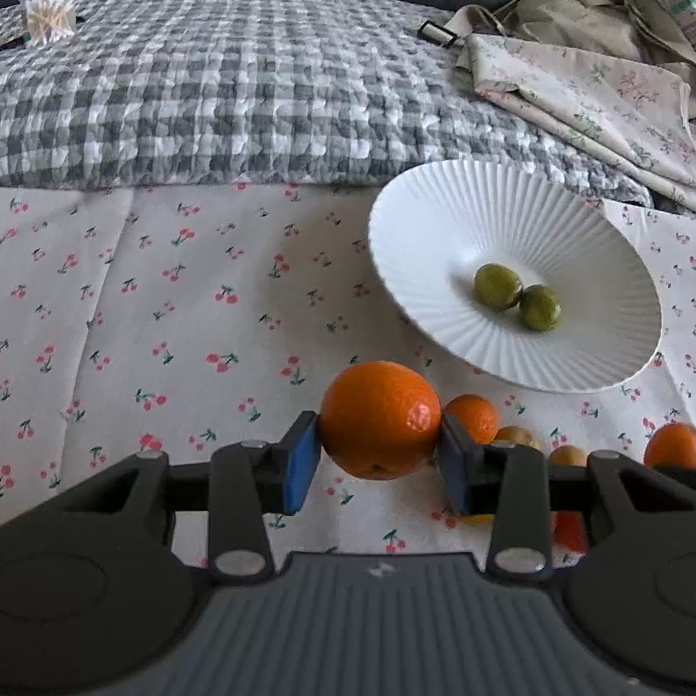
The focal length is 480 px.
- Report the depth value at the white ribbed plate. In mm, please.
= 362
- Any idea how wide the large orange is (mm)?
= 35
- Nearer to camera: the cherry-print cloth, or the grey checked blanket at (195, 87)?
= cherry-print cloth
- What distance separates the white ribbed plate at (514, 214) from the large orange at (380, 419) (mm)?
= 279
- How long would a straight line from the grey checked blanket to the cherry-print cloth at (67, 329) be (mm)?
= 218
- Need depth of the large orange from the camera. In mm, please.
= 127
